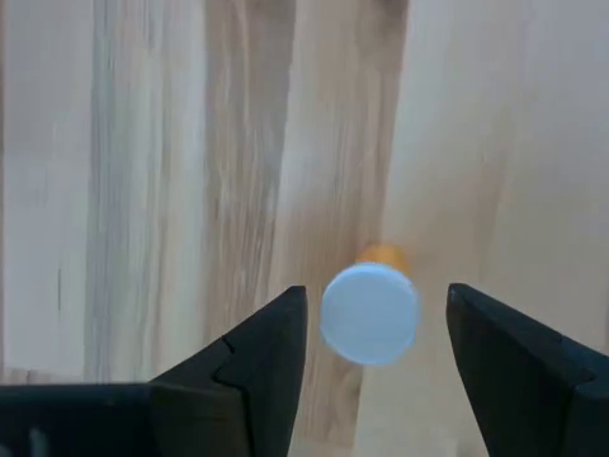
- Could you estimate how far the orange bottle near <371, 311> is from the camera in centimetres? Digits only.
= 10.8
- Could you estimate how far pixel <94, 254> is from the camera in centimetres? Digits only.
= 19.5
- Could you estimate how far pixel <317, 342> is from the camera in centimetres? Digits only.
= 17.6
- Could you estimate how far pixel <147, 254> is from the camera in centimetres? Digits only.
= 18.9
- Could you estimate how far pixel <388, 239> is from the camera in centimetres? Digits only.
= 16.4
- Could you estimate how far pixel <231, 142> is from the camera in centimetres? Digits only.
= 17.5
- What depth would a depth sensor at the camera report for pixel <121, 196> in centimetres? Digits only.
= 18.9
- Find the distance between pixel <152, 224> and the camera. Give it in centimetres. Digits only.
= 18.7
